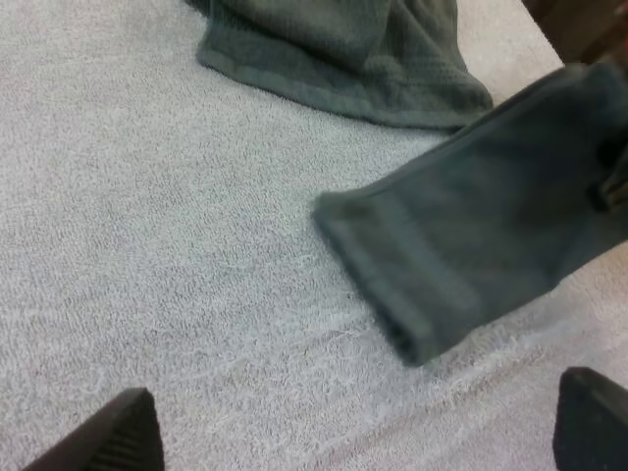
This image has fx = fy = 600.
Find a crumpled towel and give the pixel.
(343, 49)
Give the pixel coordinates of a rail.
Not visible.
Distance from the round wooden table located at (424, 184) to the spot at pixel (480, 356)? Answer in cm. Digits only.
Not in this picture.
